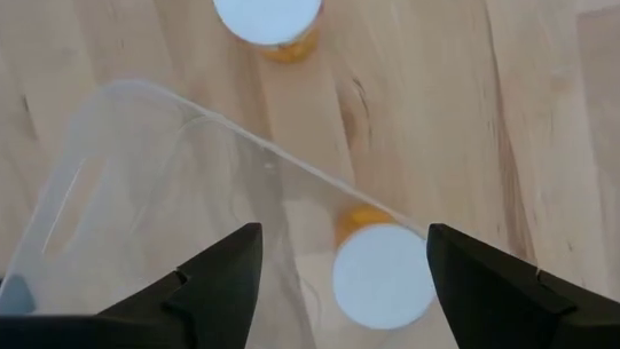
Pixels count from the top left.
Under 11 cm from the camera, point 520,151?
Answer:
nope
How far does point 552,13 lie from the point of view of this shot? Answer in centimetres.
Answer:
20.3
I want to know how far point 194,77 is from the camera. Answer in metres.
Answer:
0.218
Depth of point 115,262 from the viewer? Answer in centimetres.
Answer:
23.6
